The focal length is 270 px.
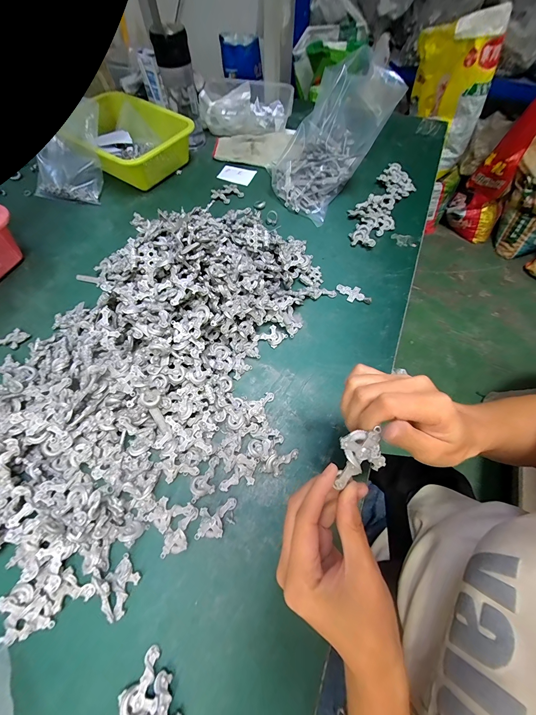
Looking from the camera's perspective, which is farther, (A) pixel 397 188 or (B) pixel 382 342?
(A) pixel 397 188

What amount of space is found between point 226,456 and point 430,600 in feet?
0.832

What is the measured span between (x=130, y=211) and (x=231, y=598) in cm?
65.3

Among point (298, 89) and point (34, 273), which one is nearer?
point (34, 273)

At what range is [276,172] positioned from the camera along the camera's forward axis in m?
0.572

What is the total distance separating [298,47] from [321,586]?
2221mm

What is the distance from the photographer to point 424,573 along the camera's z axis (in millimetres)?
297

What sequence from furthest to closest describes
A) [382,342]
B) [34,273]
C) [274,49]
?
[274,49] > [34,273] > [382,342]

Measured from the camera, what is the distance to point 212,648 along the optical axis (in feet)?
0.829

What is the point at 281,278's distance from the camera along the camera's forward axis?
441 mm

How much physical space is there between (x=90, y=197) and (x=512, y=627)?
0.818 meters

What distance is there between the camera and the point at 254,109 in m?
0.692

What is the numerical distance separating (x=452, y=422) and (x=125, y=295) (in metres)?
0.382

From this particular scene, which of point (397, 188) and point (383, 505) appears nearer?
point (383, 505)

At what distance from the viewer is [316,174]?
1.704 ft

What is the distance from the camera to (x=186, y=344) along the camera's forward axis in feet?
1.140

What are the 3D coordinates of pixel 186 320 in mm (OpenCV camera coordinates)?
(-109, -50, 364)

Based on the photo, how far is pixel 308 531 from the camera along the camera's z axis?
0.174 metres

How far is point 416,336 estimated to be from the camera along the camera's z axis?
4.164ft

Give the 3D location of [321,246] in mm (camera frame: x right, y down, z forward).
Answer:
(95, -198, 486)

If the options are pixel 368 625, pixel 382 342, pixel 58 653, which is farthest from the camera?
pixel 382 342

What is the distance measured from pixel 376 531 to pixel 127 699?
318mm

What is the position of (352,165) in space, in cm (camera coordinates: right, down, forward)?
(16.7, -37.9, 53.7)
